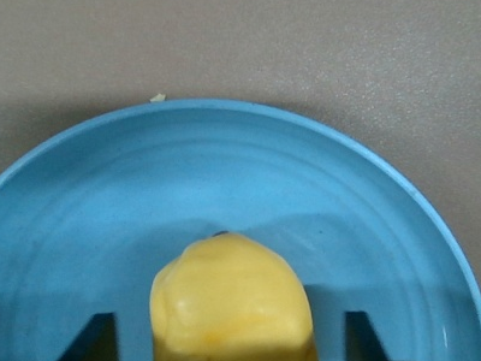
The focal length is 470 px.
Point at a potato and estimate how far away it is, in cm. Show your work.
Pixel: (233, 338)
Edge pixels: (153, 343), (314, 338)
Apparent span = √((314 − 153)² + (343 − 338)²) = 161 px
Actual span ≈ 4.4 cm
Distance from the camera = focal length × actual span / apparent span = 470 × 4.4 / 161 = 12.8 cm
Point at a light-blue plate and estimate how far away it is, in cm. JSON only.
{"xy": [55, 219], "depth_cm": 16.3}
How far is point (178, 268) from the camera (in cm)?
13.1
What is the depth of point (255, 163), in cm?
16.0
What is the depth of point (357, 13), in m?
0.17
